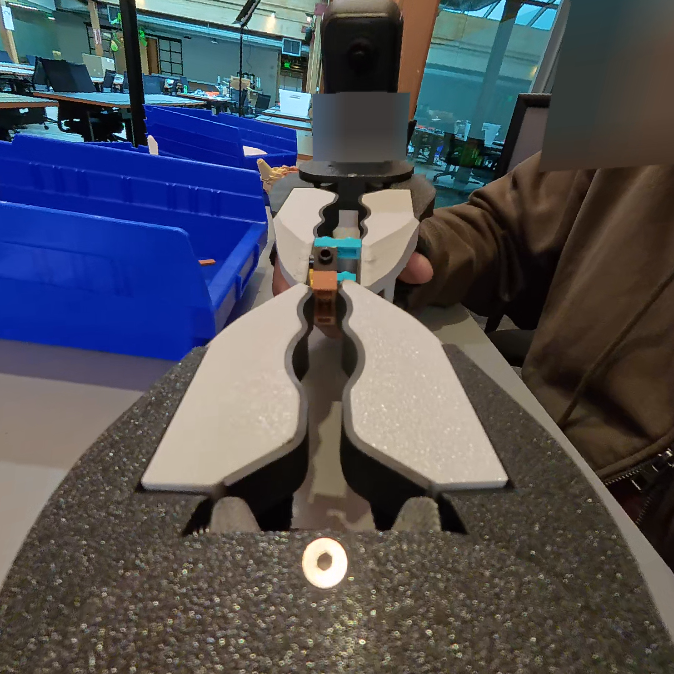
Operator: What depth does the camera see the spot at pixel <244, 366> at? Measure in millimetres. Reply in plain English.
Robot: The spot at pixel <244, 366> appears at a camera distance of 89 mm.
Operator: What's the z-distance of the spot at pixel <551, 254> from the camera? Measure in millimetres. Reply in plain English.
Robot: The spot at pixel <551, 254> has a depth from the camera of 376 mm.
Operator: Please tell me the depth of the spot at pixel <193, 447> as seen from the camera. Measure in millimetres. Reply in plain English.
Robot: The range from the camera to the spot at pixel <193, 447> is 70 mm.
